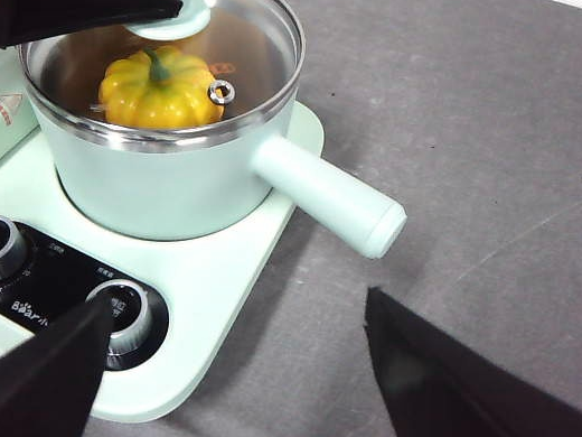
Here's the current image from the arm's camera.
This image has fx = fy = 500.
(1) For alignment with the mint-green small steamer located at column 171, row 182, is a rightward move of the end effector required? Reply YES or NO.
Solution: NO
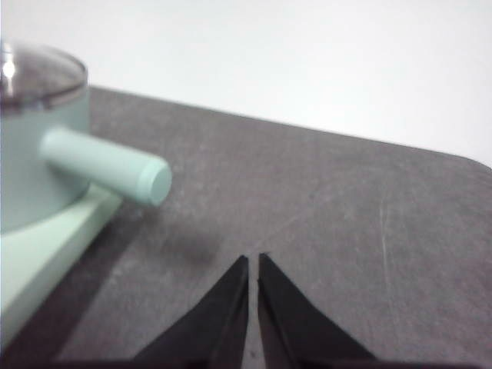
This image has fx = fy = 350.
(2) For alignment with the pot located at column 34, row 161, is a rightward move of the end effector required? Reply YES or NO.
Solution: NO
